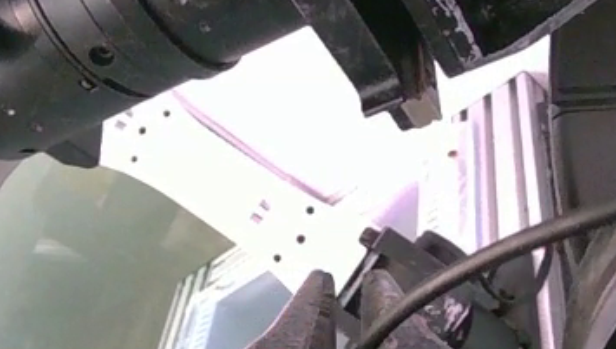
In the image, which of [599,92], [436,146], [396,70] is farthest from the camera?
[436,146]

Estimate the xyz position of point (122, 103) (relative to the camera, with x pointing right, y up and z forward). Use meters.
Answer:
(-0.048, 0.018, 0.199)

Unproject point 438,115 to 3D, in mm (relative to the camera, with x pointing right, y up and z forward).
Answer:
(29, 13, 168)

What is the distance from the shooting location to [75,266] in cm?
147.9

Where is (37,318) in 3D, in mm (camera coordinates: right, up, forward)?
(-556, -298, 1561)

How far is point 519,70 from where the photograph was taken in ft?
2.341

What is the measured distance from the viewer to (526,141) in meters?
0.645

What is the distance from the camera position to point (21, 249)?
1.456 meters

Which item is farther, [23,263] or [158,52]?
[23,263]

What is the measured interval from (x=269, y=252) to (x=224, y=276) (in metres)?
0.513

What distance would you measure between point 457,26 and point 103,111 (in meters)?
0.095

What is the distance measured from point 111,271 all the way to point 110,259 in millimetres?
32

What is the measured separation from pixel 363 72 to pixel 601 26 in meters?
0.069

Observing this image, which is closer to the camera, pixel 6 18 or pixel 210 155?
pixel 6 18

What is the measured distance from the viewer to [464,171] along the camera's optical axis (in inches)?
27.05

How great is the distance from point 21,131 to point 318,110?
583mm

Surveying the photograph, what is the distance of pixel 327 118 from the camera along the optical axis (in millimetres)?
780

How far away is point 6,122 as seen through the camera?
0.648 feet

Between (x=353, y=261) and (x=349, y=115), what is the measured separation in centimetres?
34.4

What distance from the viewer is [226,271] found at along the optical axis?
97.1 centimetres

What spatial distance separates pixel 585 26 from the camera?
19.0cm

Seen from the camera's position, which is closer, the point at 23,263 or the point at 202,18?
the point at 202,18

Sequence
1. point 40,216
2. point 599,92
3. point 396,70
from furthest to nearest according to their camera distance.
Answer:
1. point 40,216
2. point 599,92
3. point 396,70
